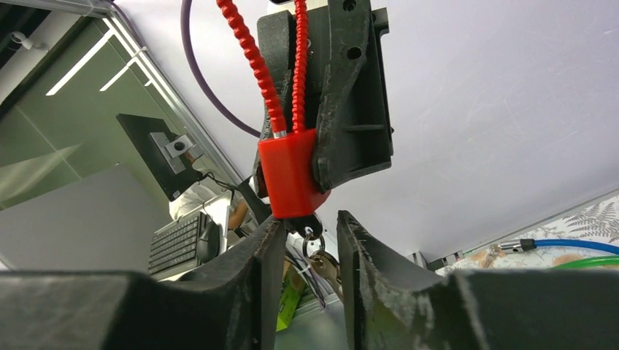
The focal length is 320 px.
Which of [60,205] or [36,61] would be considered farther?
[36,61]

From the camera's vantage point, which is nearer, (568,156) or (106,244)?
(568,156)

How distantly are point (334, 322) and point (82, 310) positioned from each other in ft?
2.728

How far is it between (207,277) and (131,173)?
2639 millimetres

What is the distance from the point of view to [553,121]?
664 millimetres

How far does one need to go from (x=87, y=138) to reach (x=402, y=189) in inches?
105.12

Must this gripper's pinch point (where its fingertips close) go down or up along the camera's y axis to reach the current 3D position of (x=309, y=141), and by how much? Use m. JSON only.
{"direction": "up", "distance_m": 0.033}

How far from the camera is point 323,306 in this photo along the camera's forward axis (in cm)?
85.8

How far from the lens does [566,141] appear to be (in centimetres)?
67.4

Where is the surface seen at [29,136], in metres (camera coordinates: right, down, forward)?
(-2.325, -0.345, 2.565)

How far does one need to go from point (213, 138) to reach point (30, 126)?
2.689 meters

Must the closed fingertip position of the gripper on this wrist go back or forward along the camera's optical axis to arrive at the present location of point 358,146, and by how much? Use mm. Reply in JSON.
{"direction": "forward", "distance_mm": 24}

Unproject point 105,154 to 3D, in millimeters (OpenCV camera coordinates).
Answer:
(-1663, -196, 2514)

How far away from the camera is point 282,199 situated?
0.120 meters

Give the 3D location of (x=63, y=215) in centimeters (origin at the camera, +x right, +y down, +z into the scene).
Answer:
(-138.3, 20.5, 173.7)

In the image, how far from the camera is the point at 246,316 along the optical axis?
2.44 inches

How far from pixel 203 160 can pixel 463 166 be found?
0.640 metres

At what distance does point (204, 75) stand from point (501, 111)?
2.215 feet

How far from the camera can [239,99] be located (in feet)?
2.479

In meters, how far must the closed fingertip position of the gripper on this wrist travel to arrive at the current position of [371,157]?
0.056

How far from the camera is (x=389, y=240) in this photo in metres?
0.834

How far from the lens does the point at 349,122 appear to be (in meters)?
0.161

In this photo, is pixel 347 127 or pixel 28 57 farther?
pixel 28 57

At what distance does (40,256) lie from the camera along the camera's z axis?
154.7cm

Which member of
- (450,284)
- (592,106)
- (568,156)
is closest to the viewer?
(450,284)

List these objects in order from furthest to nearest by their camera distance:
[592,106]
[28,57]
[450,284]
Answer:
[28,57] > [592,106] > [450,284]

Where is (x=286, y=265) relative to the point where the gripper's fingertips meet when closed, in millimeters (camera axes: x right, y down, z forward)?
(-72, 227, 737)
